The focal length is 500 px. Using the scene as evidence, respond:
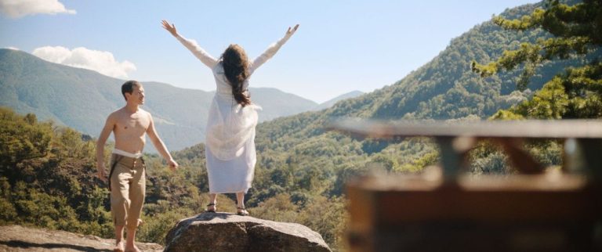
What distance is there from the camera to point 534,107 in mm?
11422

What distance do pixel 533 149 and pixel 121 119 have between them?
8675 mm

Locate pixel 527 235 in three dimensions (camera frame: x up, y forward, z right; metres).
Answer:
(-0.29, 1.34, 0.61)

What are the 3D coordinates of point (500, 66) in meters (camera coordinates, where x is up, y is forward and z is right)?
(1.59, 13.27, 5.29)

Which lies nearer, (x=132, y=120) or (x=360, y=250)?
(x=360, y=250)

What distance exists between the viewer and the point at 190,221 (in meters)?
6.83

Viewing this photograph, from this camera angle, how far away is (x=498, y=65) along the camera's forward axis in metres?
13.3

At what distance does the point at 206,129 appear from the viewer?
7.15 m

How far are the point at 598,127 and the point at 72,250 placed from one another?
7813mm

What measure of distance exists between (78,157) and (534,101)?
64.0 metres

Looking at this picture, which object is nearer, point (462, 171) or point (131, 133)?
point (462, 171)

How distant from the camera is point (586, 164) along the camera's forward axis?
4.53ft

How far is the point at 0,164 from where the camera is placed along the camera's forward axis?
56875mm

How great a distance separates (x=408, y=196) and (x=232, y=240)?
5.78 metres

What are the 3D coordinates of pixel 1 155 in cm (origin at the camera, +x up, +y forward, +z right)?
(-338, 5756, -3442)

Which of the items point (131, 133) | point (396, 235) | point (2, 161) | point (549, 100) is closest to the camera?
point (396, 235)

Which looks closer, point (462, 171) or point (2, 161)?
point (462, 171)

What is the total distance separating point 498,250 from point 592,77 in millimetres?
13218

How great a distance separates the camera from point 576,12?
37.7 ft

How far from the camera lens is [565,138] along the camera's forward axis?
1.42m

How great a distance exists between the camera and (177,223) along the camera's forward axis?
280 inches

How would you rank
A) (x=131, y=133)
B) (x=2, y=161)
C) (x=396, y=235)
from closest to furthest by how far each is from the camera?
(x=396, y=235) < (x=131, y=133) < (x=2, y=161)

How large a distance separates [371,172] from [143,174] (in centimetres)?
596
